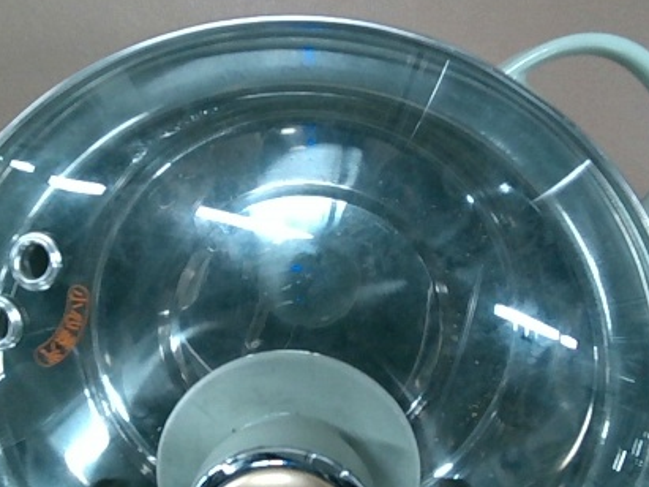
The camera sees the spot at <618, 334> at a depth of 0.168 meters.
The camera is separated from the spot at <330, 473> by 0.125 meters.
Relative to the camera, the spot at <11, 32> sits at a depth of 0.290 meters.
